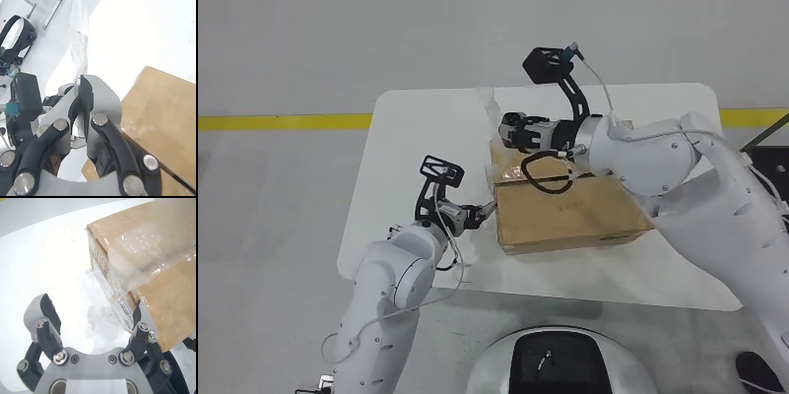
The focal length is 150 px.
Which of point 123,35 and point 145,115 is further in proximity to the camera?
point 123,35

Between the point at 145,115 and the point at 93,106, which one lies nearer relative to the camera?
the point at 93,106

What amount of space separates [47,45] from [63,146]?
1922 mm

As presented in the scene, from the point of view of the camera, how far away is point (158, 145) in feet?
0.722

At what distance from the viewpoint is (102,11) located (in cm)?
54.9

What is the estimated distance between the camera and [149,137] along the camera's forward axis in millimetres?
228

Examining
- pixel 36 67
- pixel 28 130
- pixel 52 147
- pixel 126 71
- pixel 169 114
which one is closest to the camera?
pixel 52 147

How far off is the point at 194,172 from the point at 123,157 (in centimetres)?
17.7

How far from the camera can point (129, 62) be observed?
1.491 ft

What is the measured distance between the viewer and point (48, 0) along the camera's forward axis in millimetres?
1931

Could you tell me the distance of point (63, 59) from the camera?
631 millimetres

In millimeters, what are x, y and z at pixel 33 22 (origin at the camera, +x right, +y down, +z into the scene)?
(-1027, -1190, 2077)

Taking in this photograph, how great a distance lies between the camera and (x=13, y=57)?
1.886 meters

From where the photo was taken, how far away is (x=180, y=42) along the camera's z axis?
0.383 metres

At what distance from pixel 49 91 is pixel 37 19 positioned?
6.346 ft

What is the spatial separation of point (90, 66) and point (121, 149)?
489 mm

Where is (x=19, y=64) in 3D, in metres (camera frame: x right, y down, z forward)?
(-1.225, -0.498, 2.056)

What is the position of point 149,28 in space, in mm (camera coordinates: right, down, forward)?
(153, -209, 434)

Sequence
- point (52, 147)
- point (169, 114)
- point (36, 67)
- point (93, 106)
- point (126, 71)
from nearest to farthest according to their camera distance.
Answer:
point (52, 147) → point (93, 106) → point (169, 114) → point (126, 71) → point (36, 67)

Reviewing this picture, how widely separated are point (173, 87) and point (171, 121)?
0.165 feet

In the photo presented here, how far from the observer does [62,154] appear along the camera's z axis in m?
0.088

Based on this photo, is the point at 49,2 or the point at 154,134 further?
the point at 49,2

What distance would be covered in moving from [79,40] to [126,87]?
0.344 m
